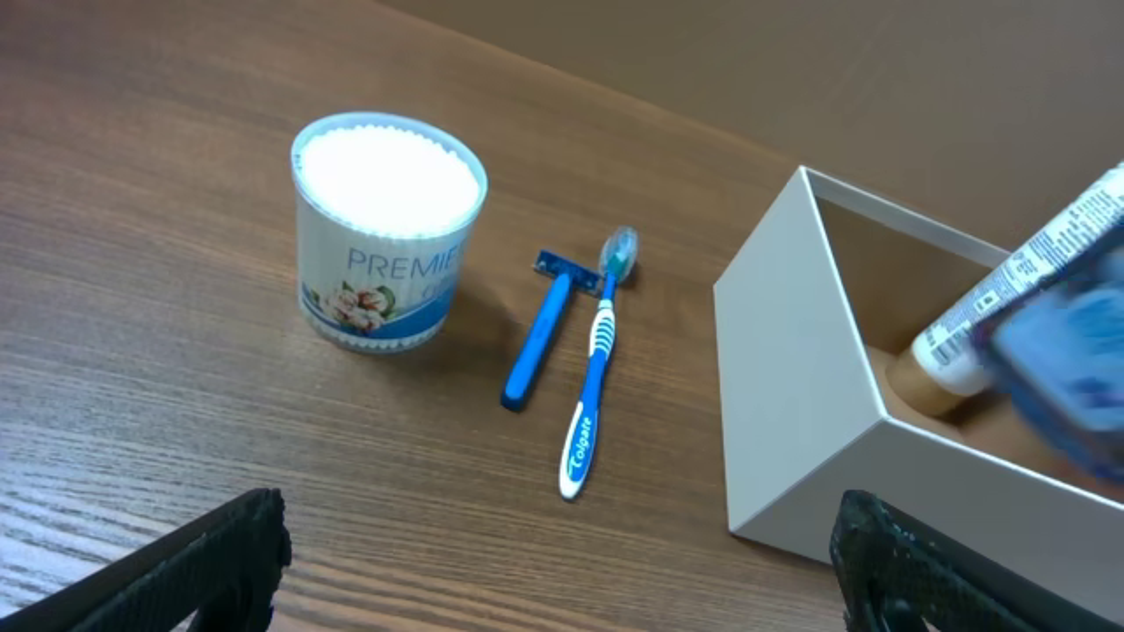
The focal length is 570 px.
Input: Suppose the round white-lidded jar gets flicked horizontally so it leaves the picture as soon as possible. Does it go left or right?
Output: Left
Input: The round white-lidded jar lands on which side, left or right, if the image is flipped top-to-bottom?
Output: Left
